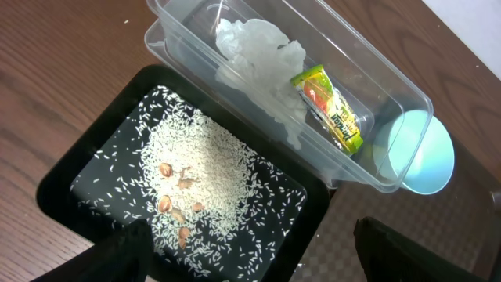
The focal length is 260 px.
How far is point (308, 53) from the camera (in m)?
0.355
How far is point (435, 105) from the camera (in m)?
0.447
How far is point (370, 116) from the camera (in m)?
0.384
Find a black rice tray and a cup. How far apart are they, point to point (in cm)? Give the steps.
Black rice tray: at (243, 206), depth ≈ 32.3 cm
Cup: at (427, 178), depth ≈ 37.4 cm
Gap in the image plane ≈ 27.2 cm
Depth gap = 37.4 − 32.3 = 5.1 cm
Straight-line distance = √(gap in the image plane² + depth gap²) = √(27.2² + 5.1²) = 27.7 cm
